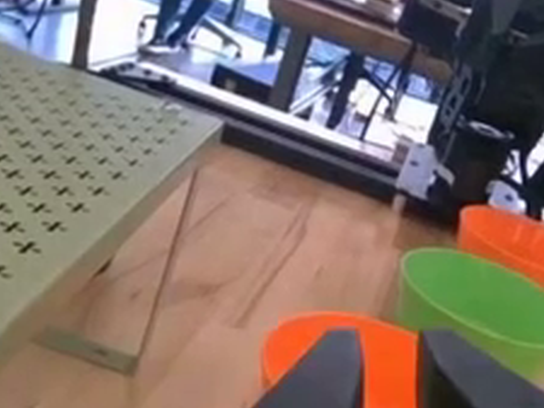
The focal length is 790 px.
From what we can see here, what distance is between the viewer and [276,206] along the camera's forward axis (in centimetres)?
68.2

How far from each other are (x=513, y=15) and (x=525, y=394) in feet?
1.741

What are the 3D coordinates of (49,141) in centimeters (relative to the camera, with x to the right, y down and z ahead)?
(-7.8, -2.2, 28.2)

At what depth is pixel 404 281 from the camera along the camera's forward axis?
1.603 ft

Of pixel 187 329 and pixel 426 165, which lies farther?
pixel 426 165

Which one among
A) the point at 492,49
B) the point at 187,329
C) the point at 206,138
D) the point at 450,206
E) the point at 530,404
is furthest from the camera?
the point at 450,206

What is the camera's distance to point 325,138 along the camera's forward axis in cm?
85.3

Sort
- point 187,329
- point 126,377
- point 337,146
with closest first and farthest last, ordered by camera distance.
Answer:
point 126,377 < point 187,329 < point 337,146

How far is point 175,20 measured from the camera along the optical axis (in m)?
4.979

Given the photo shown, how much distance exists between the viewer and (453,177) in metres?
0.747

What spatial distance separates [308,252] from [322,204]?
0.121 metres

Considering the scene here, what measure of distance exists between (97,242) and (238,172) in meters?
0.513

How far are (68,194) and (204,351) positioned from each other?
214 mm

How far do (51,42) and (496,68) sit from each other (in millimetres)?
4137

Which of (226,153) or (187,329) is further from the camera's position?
(226,153)

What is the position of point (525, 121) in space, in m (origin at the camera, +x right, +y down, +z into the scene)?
(0.235, -0.076, 0.715)

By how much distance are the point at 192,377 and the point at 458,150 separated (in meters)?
0.415

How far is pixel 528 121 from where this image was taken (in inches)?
28.14

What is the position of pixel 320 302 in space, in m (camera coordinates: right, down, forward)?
(0.034, 0.069, 0.537)

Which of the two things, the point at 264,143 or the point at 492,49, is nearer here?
the point at 492,49

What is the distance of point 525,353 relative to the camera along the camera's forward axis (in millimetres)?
458

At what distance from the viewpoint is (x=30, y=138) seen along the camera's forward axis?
279 mm

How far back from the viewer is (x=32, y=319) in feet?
0.605
